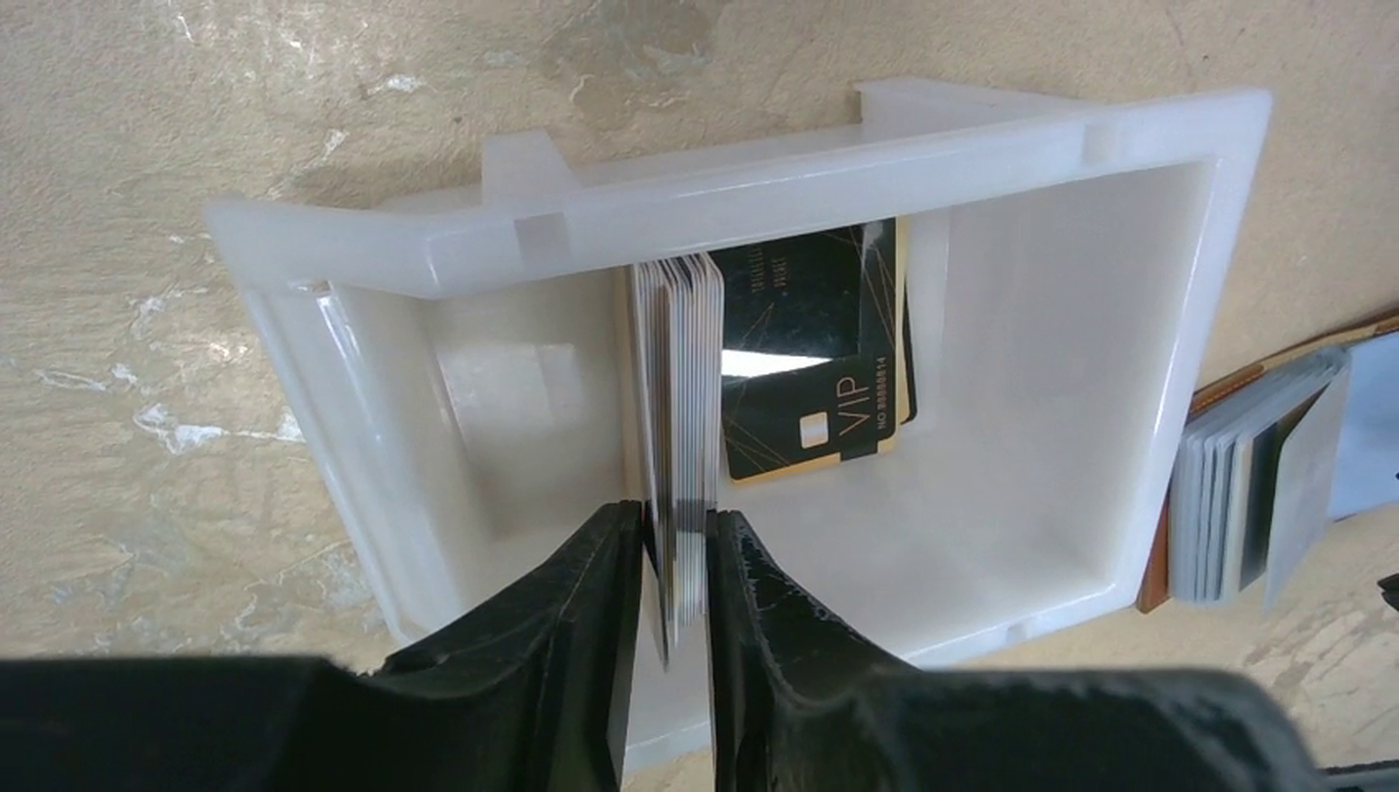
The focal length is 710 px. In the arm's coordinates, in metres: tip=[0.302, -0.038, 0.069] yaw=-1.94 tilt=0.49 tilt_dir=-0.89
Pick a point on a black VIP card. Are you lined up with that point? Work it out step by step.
Black VIP card: at (814, 334)
Going straight down, the gripper lands at: (672, 518)
Offset right in the picture ≈ 0.048 m
Offset up in the picture ≈ 0.023 m
Picture right, in the arm's axes = (cos(yaw), sin(yaw)) = (cos(-1.94), sin(-1.94)) = (-0.361, -0.933)
Picture up, in the arm's axes = (-sin(yaw), cos(yaw)) = (0.933, -0.361)
Move = offset right × picture right + offset up × picture up = 0.048 × (-0.361, -0.933) + 0.023 × (0.933, -0.361) = (0.004, -0.053) m
Target = tip + move = (0.302, -0.038) + (0.004, -0.053) = (0.306, -0.091) m
Distance to move = √(0.004² + (-0.053)²) = 0.053 m
Lined up (within 0.02 m)? 0.053 ≥ 0.02, so no
